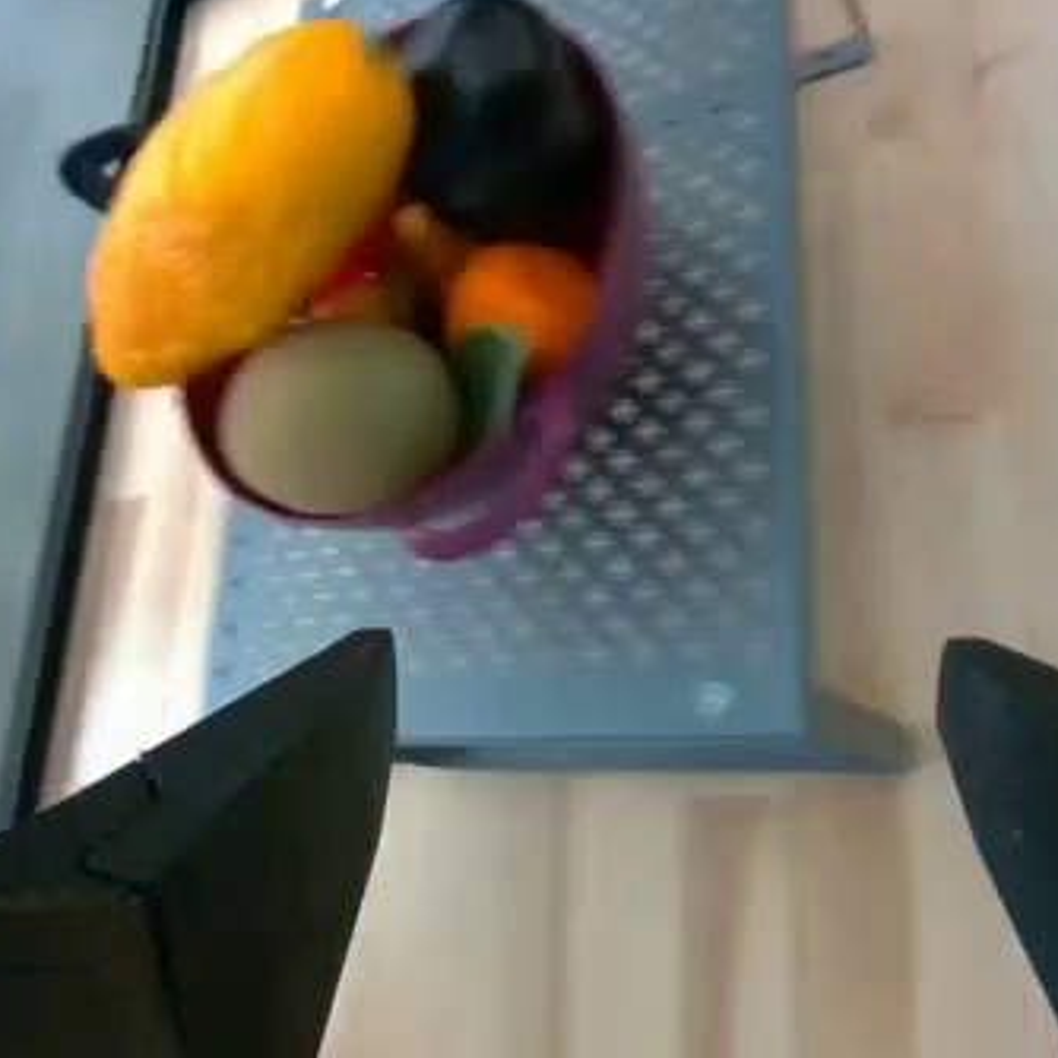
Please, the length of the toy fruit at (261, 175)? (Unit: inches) 3.9 inches end to end.
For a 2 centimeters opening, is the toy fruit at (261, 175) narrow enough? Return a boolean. false
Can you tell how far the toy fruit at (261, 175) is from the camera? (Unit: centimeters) Approximately 21.8 centimeters.
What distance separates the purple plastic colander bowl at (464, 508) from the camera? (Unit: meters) Close to 0.247 meters.
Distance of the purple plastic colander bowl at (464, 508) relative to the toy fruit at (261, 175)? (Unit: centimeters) That's roughly 8.7 centimeters.
